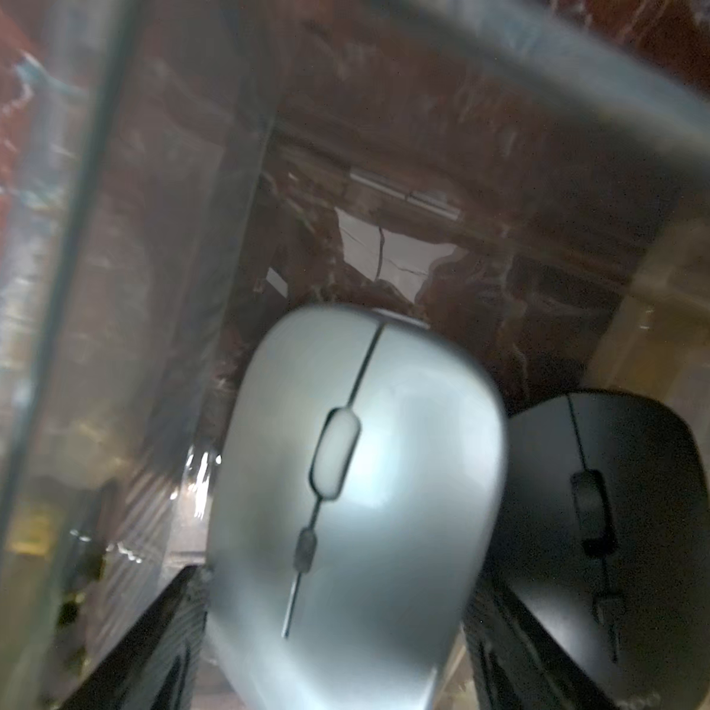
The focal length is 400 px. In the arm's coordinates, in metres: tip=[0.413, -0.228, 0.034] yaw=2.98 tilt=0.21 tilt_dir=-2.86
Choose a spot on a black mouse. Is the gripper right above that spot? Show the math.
Black mouse: pixel (626, 522)
Spot straight below the gripper: (320, 519)
Error right in the image ~ 0.070 m
Error up in the image ~ 0.010 m
Image right, in the arm's axes = (cos(yaw), sin(yaw)) = (cos(2.98), sin(2.98)) = (-0.987, 0.161)
Image up, in the arm's axes = (-sin(yaw), cos(yaw)) = (-0.161, -0.987)
Move = error right * image right + error up * image up = 0.070 * (-0.987, 0.161) + 0.010 * (-0.161, -0.987) = (-0.071, 0.001) m
Target = tip + move = (0.413, -0.228) + (-0.071, 0.001) = (0.342, -0.227) m
Length of the move = sqrt((-0.071)**2 + 0.001**2) = 0.071 m
Lined up (within 0.02 m)? 0.071 >= 0.02, so no
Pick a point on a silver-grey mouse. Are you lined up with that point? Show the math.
Silver-grey mouse: pixel (356, 480)
Spot straight below the gripper: (320, 519)
Error right in the image ~ 0.003 m
Error up in the image ~ 0.032 m
Image right, in the arm's axes = (cos(yaw), sin(yaw)) = (cos(2.98), sin(2.98)) = (-0.987, 0.161)
Image up, in the arm's axes = (-sin(yaw), cos(yaw)) = (-0.161, -0.987)
Move = error right * image right + error up * image up = 0.003 * (-0.987, 0.161) + 0.032 * (-0.161, -0.987) = (-0.008, -0.031) m
Target = tip + move = (0.413, -0.228) + (-0.008, -0.031) = (0.405, -0.259) m
Length of the move = sqrt((-0.008)**2 + (-0.031)**2) = 0.032 m
Lined up (within 0.02 m)? 0.032 >= 0.02, so no
